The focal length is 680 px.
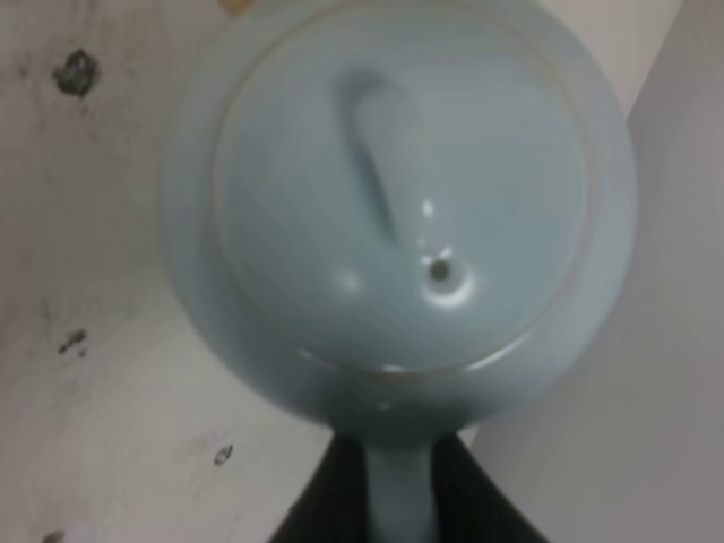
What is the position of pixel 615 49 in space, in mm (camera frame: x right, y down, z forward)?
(130, -115, 349)

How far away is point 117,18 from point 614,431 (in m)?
0.404

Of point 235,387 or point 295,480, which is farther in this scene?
point 295,480

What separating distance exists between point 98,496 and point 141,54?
0.156 metres

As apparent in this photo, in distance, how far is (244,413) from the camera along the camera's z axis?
28.0cm

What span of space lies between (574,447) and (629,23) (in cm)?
27.7

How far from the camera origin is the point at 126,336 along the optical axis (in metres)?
0.209

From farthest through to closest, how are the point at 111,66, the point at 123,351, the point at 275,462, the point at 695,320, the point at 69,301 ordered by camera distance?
the point at 695,320
the point at 275,462
the point at 123,351
the point at 69,301
the point at 111,66

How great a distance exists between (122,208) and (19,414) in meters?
0.067

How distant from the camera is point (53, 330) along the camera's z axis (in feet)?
0.620

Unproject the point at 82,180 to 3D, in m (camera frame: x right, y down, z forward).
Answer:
(-0.069, -0.024, 0.170)

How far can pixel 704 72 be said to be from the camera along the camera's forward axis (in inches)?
14.91

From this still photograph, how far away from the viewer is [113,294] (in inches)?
7.75

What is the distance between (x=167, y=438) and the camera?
0.251m

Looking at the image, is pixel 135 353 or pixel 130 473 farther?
pixel 130 473

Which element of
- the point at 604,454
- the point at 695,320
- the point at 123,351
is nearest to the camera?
the point at 123,351

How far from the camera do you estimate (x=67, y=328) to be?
19.2 centimetres

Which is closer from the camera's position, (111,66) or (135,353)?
(111,66)

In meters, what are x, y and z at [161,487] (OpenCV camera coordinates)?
(-0.076, 0.081, 0.265)

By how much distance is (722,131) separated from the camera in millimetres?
375

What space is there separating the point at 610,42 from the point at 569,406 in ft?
0.806

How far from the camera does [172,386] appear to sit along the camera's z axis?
0.781 ft

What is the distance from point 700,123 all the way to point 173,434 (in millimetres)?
324
